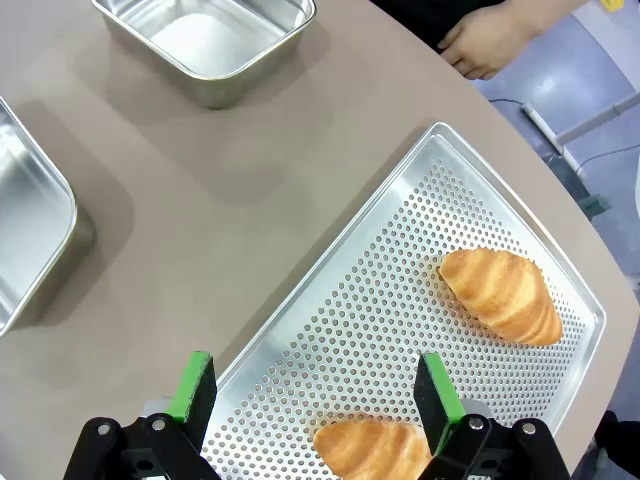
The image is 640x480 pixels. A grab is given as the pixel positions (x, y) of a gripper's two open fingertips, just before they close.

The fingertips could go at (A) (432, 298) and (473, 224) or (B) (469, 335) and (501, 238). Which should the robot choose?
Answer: B

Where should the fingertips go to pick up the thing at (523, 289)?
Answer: [[512, 250], [512, 351]]

